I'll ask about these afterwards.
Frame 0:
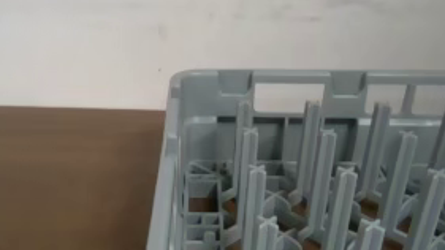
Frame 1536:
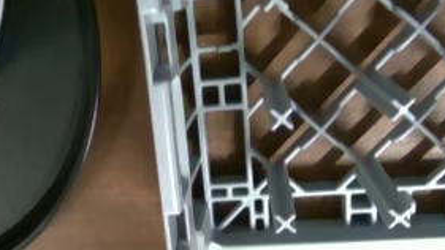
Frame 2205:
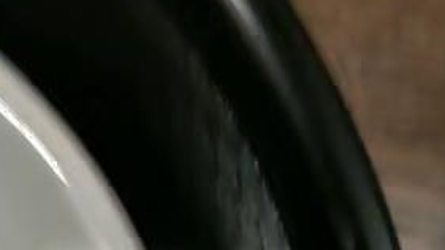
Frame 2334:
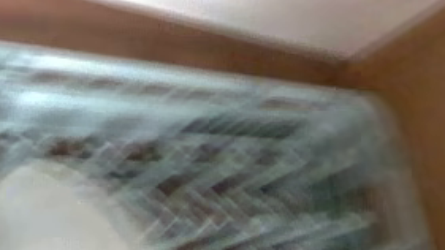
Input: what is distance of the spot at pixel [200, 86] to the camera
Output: 0.400 m
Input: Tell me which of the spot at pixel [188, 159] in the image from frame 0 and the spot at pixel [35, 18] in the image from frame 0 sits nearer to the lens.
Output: the spot at pixel [188, 159] in the image from frame 0
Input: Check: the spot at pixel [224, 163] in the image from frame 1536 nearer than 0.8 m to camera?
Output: yes
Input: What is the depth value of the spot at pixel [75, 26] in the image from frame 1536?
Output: 0.323 m
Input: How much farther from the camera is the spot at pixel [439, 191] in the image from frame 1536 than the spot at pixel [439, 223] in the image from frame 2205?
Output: 0.229 m
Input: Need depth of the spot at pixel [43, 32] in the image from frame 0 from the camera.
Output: 0.592 m
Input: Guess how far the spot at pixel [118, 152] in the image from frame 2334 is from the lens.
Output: 0.389 m
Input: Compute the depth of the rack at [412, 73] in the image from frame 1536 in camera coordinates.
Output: 0.325 m
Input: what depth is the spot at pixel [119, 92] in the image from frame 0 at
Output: 0.621 m
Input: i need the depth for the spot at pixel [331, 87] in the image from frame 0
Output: 0.456 m
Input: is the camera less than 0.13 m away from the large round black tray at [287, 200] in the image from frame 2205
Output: yes
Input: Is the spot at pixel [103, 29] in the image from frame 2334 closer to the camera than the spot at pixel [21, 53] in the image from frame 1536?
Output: no
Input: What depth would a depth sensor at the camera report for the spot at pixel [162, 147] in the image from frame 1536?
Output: 0.238 m
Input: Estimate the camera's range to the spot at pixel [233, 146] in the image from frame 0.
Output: 0.463 m
